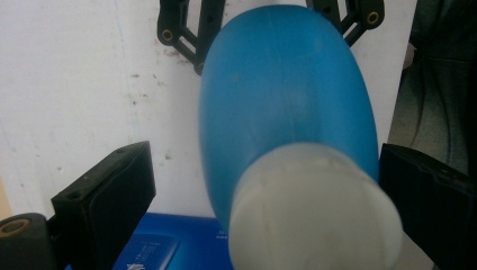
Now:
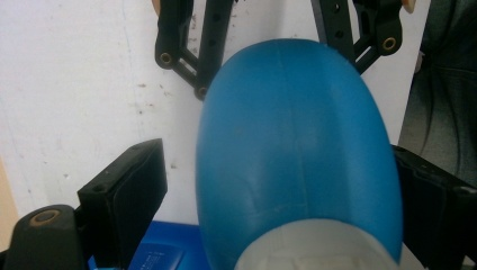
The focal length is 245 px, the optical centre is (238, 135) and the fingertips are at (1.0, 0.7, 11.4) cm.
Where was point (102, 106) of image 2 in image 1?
[95, 97]
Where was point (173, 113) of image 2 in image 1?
[167, 103]
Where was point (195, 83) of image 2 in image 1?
[194, 61]
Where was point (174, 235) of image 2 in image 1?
[170, 226]
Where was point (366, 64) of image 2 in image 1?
[353, 39]
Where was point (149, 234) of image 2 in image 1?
[142, 227]
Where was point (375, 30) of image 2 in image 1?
[359, 6]
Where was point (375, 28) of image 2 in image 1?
[359, 4]
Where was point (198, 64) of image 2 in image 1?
[197, 42]
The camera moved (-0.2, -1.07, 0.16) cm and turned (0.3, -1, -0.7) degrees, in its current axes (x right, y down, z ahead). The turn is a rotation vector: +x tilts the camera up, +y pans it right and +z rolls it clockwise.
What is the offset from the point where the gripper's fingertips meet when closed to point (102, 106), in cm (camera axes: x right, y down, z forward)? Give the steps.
Match in image 1: (95, 97)
Lens distortion: small
With the camera's turn undone = (95, 97) rotated by (-0.3, 1, 0.7) degrees = (101, 97)
Disparity in y = 97 - 106 = -9 px, too small to triangulate
Depth by eye ≈ 29.1 cm
Right of the camera ≈ -16.3 cm
Down from the camera ≈ -3.5 cm
Offset = (right, down, depth) - fingertips = (-16.3, -3.5, 29.1) - (1.0, 0.7, 11.4) = (-17.3, -4.2, 17.7) cm
Between the fingers? no
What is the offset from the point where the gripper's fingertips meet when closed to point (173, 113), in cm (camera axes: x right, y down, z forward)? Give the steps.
Match in image 1: (167, 103)
Lens distortion: small
With the camera's turn undone = (167, 103) rotated by (-0.3, 1, 0.7) degrees = (172, 104)
Disparity in y = 104 - 113 = -9 px, too small to triangulate
Depth by eye ≈ 28.4 cm
Right of the camera = (x - centre x) · depth / focal length = (173 - 238) · 28.4 / 245 = -7.5 cm
Down from the camera = (y - centre y) · depth / focal length = (113 - 135) · 28.4 / 245 = -2.6 cm
Offset = (right, down, depth) - fingertips = (-7.5, -2.6, 28.4) - (1.0, 0.7, 11.4) = (-8.5, -3.3, 17.0) cm
Between the fingers? no
